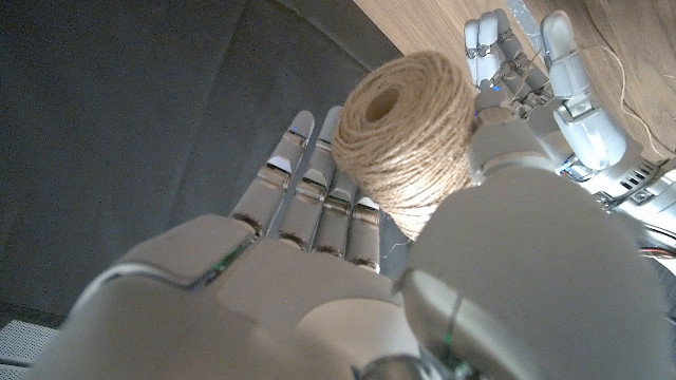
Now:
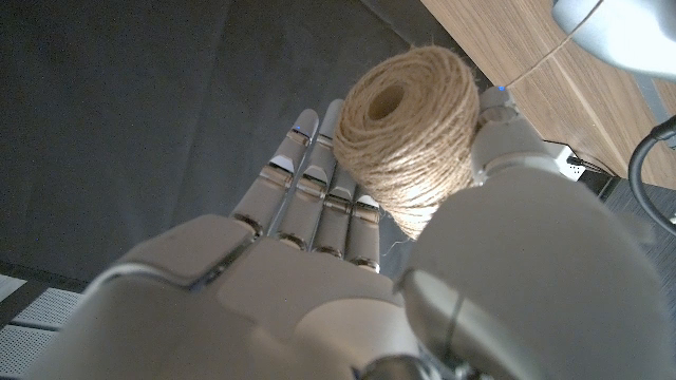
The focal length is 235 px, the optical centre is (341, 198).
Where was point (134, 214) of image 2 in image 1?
[117, 245]
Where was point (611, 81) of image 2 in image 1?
hidden
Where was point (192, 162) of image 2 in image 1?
[180, 193]
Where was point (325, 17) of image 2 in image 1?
[314, 66]
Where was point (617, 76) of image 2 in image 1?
hidden
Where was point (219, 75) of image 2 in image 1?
[212, 114]
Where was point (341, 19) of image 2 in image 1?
[329, 68]
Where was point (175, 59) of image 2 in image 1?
[171, 99]
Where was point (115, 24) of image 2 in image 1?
[115, 66]
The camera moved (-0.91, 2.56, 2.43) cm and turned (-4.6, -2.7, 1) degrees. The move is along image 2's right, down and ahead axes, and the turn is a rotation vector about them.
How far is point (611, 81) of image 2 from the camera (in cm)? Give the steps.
Match in image 1: hidden, so can't triangulate
Depth by eye: about 40.4 cm
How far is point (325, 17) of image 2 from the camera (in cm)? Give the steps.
Match in image 1: (314, 66)
Lens distortion: small, but non-square pixels can throw off triangulation
Depth by eye: about 44.8 cm
